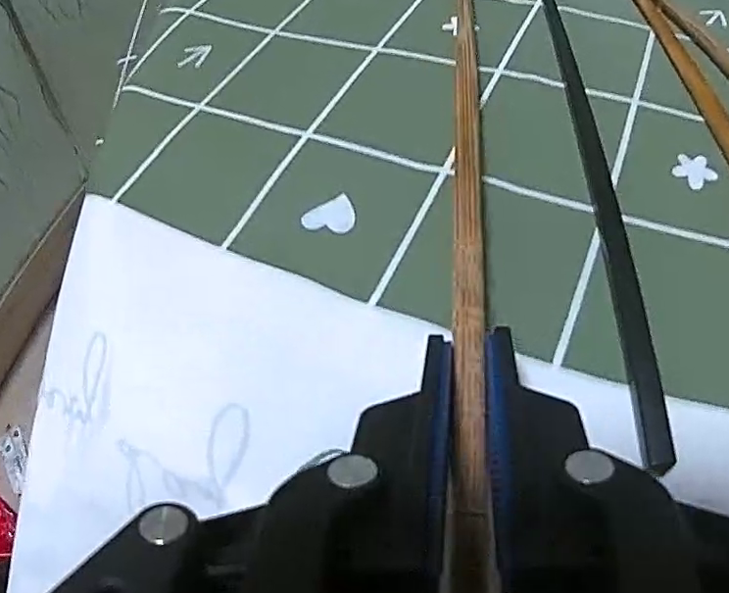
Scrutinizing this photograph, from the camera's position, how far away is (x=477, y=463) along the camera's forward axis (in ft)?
0.376

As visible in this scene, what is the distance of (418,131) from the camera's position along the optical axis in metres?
0.187

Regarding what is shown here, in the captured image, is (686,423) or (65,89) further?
(65,89)

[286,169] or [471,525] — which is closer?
[471,525]

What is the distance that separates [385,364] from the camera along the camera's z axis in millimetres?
144

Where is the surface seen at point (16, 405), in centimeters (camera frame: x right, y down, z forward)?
(-46.9, 15.8, 70.2)

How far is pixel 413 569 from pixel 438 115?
0.504 ft

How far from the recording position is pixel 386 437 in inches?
3.70

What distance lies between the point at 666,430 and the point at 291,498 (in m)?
0.089

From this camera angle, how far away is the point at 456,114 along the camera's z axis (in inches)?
7.34

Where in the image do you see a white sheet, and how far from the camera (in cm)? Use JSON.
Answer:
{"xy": [188, 360], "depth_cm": 15.3}

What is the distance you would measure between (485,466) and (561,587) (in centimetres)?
4.5

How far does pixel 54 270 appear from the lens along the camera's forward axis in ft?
2.478

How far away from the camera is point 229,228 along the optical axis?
17.6cm

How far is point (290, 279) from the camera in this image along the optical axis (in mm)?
162

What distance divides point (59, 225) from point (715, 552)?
83.1 centimetres

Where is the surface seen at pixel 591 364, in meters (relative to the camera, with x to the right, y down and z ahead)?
(0.053, 0.017, 0.135)
